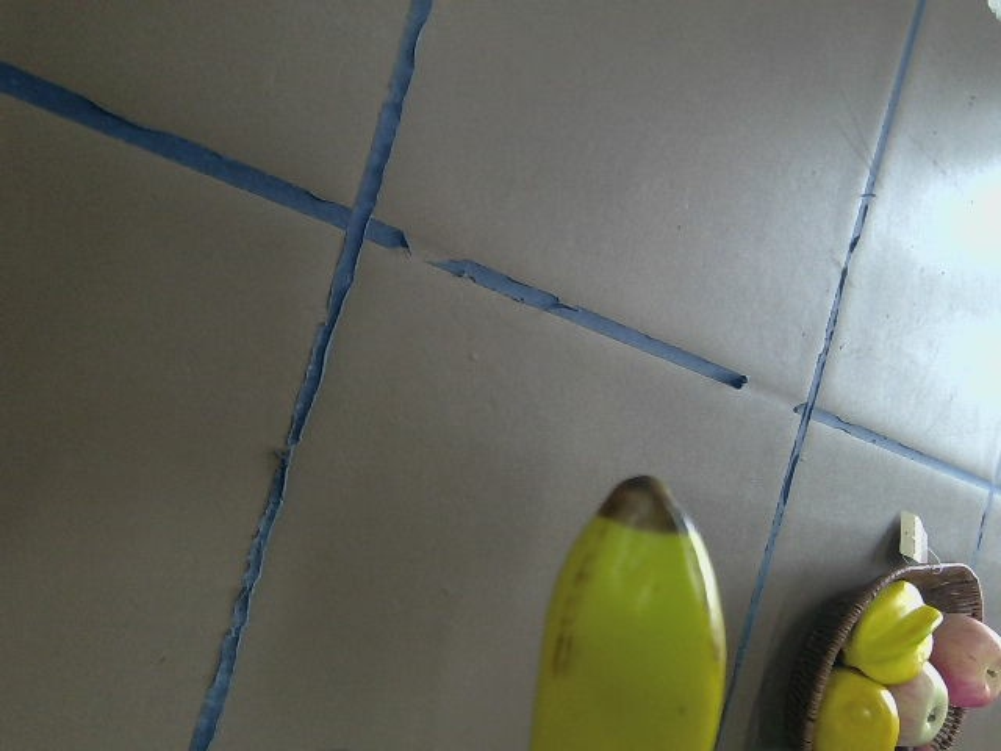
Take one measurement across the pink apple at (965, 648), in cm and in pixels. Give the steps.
Actual size ~ 8.1 cm
Edge pixels: (965, 615), (965, 706)
Apparent size = 706 - 615 = 91 px
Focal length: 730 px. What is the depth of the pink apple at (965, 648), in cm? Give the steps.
Distance from the camera = focal length * actual size / apparent size = 730 * 8.1 / 91 = 65.0 cm
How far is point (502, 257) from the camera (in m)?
0.38
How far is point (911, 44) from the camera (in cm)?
58.0
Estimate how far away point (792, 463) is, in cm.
56.5
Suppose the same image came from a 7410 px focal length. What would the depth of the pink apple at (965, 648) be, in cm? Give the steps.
Distance from the camera = focal length * actual size / apparent size = 7410 * 8.1 / 91 = 659.6 cm
